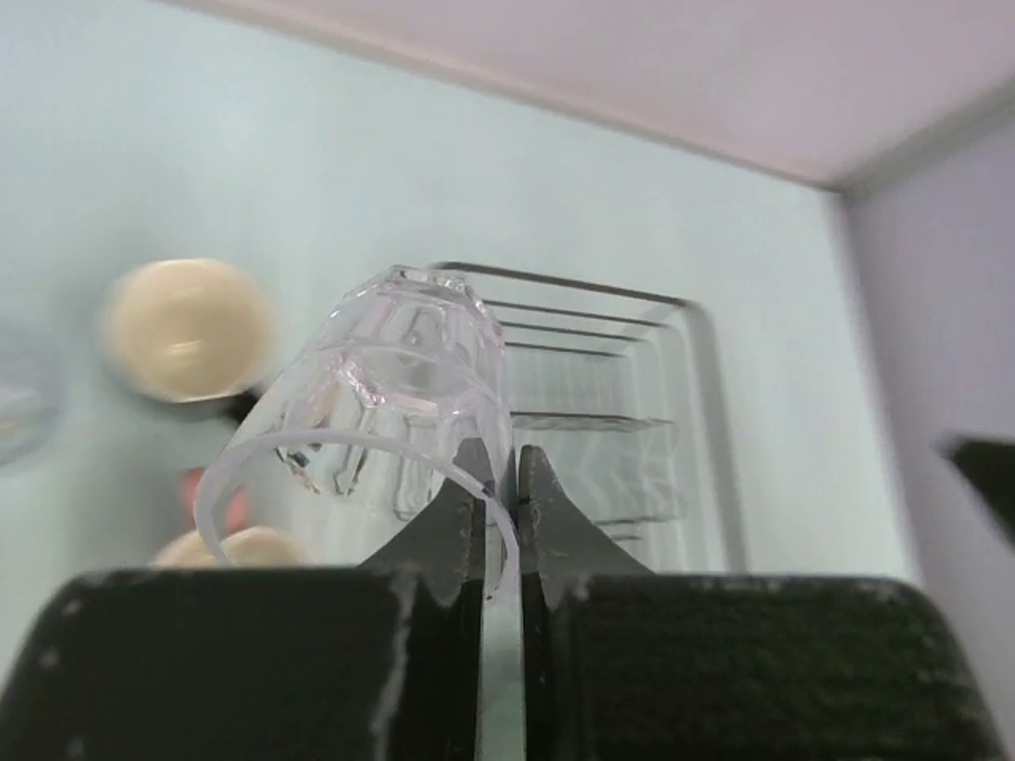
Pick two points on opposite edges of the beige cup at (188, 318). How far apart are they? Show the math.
Real size ≈ 8.2 cm
Endpoints: (182, 402), (194, 259)
Size in the image = √((194 − 182)² + (402 − 259)²) = 144 px
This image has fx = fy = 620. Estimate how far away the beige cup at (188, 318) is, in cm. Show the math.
Depth = focal length × real size / size in the image = 620 × 8.2 / 144 = 35.3 cm
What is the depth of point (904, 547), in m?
0.749
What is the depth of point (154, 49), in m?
0.478
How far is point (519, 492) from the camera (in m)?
0.112
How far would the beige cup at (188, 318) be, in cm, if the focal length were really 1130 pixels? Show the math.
Depth = focal length × real size / size in the image = 1130 × 8.2 / 144 = 64.3 cm
